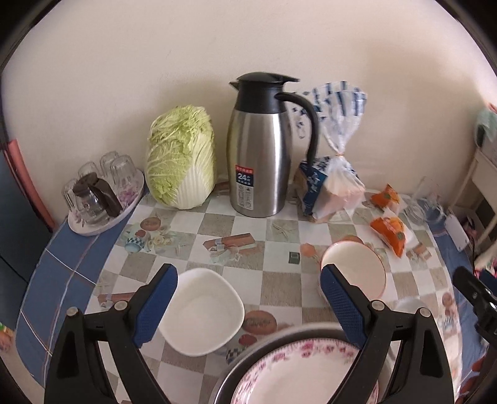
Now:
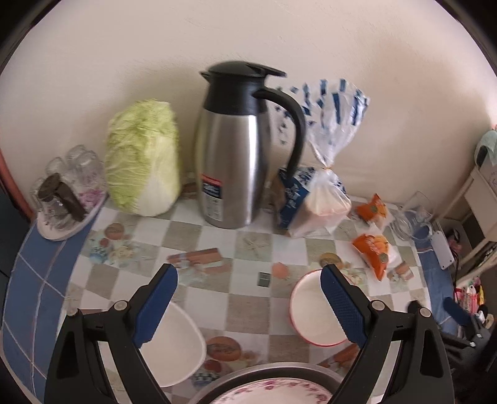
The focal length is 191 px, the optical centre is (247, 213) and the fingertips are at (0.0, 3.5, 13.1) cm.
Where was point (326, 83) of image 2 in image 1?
[331, 85]
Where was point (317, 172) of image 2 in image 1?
[332, 159]
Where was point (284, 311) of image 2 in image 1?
[314, 285]
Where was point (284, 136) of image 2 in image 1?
[302, 132]
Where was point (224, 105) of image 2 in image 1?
[252, 106]
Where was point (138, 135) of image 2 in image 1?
[182, 131]
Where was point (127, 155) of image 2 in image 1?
[171, 148]
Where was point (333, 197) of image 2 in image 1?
[348, 180]
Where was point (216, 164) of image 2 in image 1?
[247, 156]
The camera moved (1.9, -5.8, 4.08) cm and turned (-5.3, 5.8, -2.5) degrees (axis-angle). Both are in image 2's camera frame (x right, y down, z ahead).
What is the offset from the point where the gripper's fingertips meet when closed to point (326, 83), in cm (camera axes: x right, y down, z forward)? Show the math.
Match in image 1: (331, 85)
Lens distortion: too large to triangulate
Depth by eye: about 20.5 cm
Right of the camera: about 11.0 cm
Down from the camera: about -18.3 cm
From the fingertips = (right, down, depth) - fingertips = (11.0, -18.3, 20.5) - (0.0, 3.5, 13.1) = (11.0, -21.8, 7.4) cm
Would closing now pinch that exact spot? no
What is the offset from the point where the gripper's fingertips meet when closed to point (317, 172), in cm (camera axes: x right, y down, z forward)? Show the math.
Match in image 1: (332, 159)
Lens distortion: too large to triangulate
Depth by eye: about 27.6 cm
Right of the camera: about 10.7 cm
Down from the camera: about -6.4 cm
From the fingertips = (right, down, depth) - fingertips = (10.7, -6.4, 27.6) - (0.0, 3.5, 13.1) = (10.7, -9.9, 14.5) cm
Would closing now pinch that exact spot? no
